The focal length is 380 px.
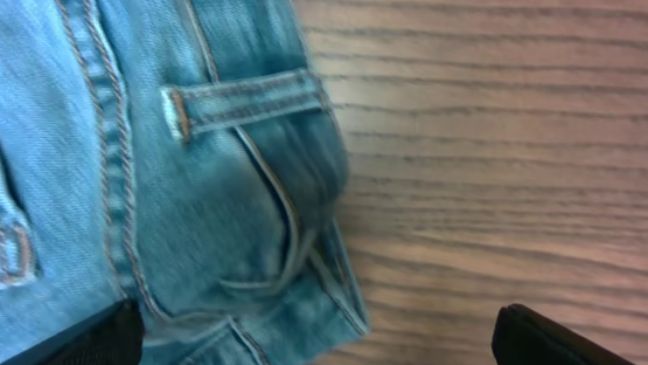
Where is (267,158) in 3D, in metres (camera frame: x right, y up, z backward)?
(-0.021, 0.009, -0.141)

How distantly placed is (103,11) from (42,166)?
61mm

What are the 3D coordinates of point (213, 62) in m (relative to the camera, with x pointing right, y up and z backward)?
(-0.041, 0.044, -0.139)

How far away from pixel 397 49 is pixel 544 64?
0.061m

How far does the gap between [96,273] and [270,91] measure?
0.302ft

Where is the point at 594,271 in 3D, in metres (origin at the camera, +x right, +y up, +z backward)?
(0.110, -0.036, -0.155)

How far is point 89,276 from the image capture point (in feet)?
0.444

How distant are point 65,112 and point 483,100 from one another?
15.8 cm

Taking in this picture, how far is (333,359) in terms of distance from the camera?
144mm

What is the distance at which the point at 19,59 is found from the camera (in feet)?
0.441

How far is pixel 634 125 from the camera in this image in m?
0.157

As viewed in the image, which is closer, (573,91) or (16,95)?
(16,95)

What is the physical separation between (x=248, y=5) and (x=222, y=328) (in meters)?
0.121

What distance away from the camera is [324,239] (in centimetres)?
14.3

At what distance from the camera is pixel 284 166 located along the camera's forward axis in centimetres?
14.2

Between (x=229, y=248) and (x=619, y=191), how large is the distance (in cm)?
15.8

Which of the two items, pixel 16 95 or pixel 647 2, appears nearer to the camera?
pixel 16 95

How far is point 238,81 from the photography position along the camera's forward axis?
0.140 meters

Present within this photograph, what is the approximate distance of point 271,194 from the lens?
14.0cm

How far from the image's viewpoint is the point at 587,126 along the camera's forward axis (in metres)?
0.155
